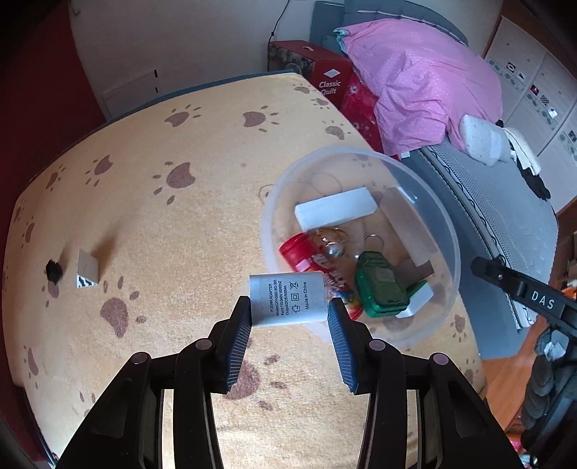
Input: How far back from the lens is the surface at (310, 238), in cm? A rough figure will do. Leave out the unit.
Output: 20
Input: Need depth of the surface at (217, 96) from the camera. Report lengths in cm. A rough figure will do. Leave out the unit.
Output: 32
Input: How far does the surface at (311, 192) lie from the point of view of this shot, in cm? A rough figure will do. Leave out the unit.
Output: 25
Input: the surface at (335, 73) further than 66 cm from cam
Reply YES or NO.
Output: YES
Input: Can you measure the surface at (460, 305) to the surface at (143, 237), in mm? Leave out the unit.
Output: 394
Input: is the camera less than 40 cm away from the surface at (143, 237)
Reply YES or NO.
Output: YES
